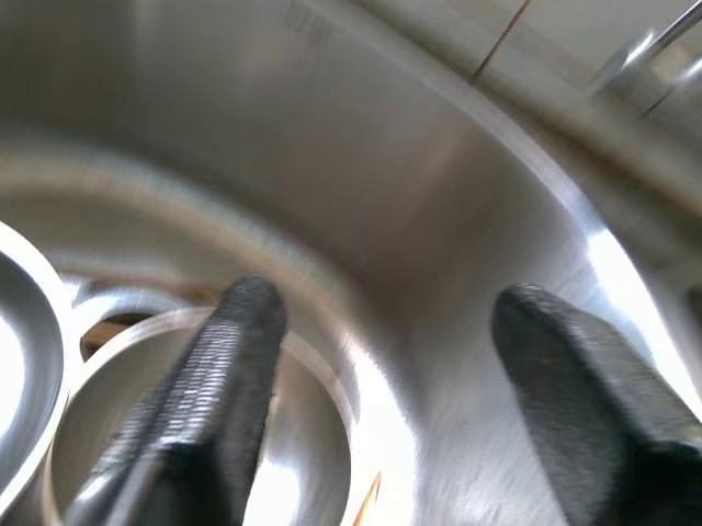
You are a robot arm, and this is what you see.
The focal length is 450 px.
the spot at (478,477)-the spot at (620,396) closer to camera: the spot at (620,396)
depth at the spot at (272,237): 38.7 centimetres
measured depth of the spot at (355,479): 26.3 centimetres
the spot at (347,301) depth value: 38.5 centimetres
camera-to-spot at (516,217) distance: 27.9 centimetres
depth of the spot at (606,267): 24.3 centimetres
